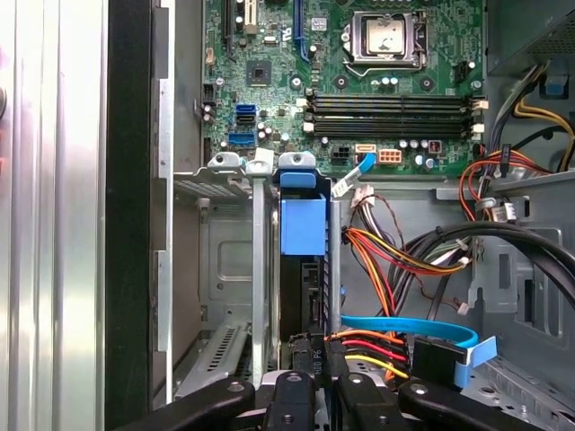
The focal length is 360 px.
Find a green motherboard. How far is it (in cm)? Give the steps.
Position in the image: (336, 80)
Edge pixels: (204, 87), (481, 87)
Size in the image = 481 - 204 = 277 px
True size ≈ 23.9 cm
Depth = focal length × true size / size in the image = 360 × 23.9 / 277 = 31.1 cm
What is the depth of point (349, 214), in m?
0.314
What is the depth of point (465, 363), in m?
0.114
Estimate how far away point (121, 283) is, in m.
0.148
